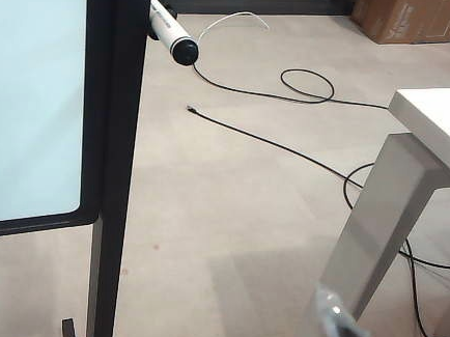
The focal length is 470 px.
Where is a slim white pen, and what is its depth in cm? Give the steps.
Position in the image: (172, 34)
Opposite edges: (160, 41), (179, 23)
Size in pixels = √((179 − 160)² + (41 − 23)²) = 26 px
Real size ≈ 1.6 cm
Depth = focal length × real size ÷ size in pixels = 470 × 1.6 ÷ 26 = 28.9 cm
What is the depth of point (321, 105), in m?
1.970
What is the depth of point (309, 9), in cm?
279.8
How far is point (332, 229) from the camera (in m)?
1.359
